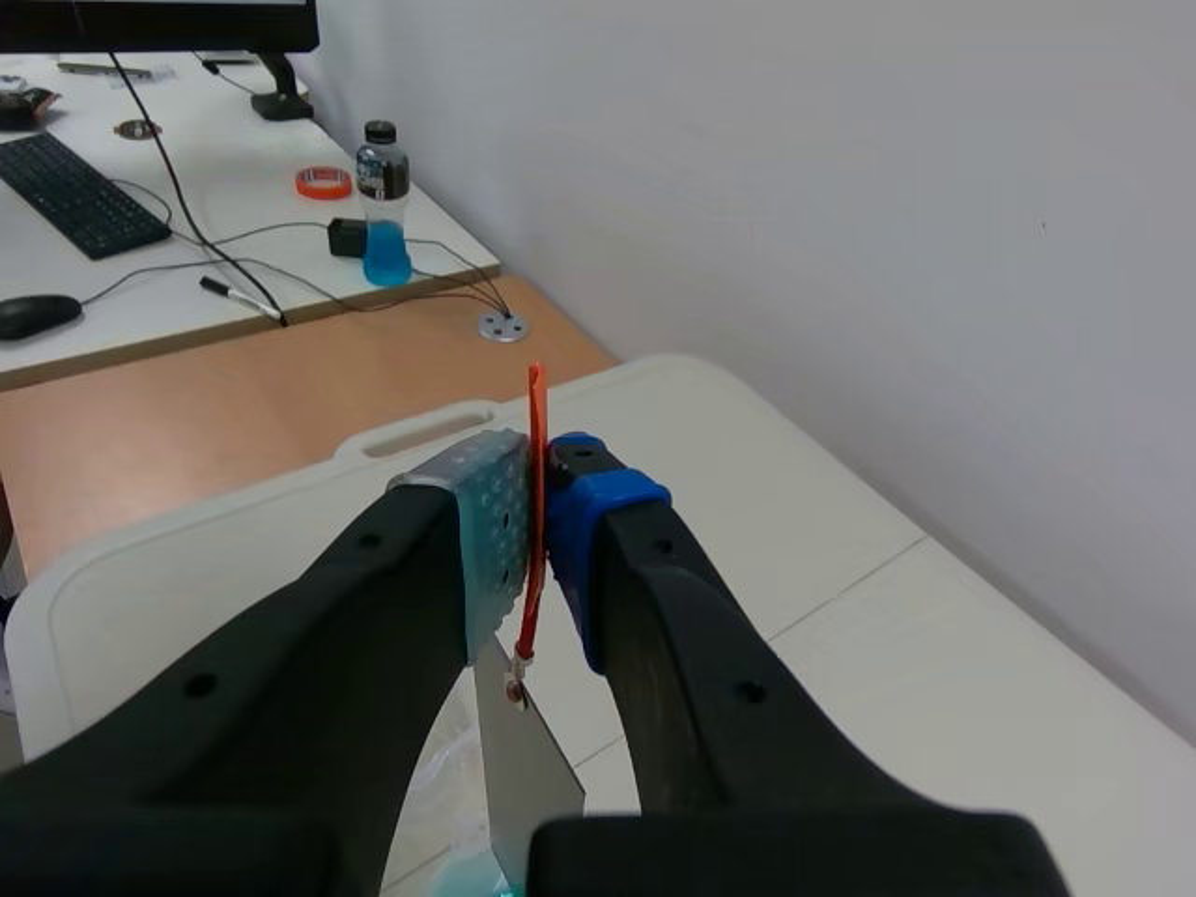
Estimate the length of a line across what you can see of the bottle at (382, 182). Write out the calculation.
Actual size ≈ 22.8 cm
Edge pixels: (381, 120), (386, 284)
Size in pixels = √((386 - 381)² + (284 - 120)²) = 164 px
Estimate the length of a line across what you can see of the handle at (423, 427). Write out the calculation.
Actual size ≈ 13.2 cm
Edge pixels: (337, 457), (498, 403)
Size in pixels = √((498 - 337)² + (457 - 403)²) = 170 px
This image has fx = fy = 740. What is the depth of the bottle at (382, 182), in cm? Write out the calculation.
Depth = focal length × actual size / size in pixels = 740 × 22.8 / 164 = 102.9 cm
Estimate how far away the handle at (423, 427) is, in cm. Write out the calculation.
Depth = focal length × actual size / size in pixels = 740 × 13.2 / 170 = 57.5 cm
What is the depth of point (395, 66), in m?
1.262
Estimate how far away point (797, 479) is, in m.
0.583
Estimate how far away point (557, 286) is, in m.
1.089
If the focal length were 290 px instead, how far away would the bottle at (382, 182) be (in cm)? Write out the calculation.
Depth = focal length × actual size / size in pixels = 290 × 22.8 / 164 = 40.3 cm
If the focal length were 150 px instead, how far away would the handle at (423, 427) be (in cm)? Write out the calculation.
Depth = focal length × actual size / size in pixels = 150 × 13.2 / 170 = 11.6 cm
